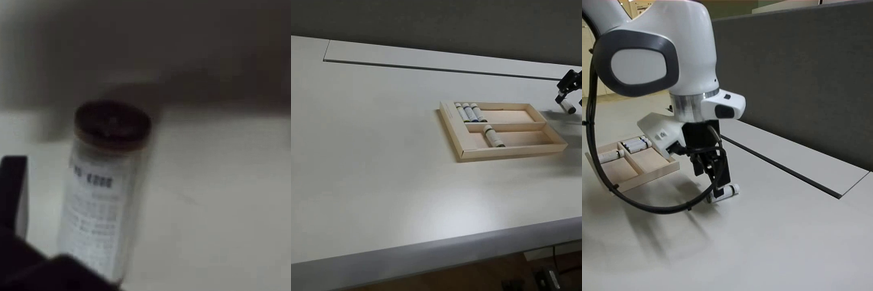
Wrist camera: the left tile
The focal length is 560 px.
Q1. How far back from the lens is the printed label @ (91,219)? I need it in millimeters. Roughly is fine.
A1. 179

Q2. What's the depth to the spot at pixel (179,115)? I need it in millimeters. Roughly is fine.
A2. 188

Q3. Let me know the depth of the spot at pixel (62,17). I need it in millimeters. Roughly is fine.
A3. 168

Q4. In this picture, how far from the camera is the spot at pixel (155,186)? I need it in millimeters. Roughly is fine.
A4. 201

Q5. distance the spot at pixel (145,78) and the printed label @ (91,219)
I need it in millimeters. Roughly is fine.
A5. 48

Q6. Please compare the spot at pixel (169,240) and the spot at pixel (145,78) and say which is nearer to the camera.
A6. spot at pixel (145,78)

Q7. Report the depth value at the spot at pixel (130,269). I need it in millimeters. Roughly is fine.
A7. 217

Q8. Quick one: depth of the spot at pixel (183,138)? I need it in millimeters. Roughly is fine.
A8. 193

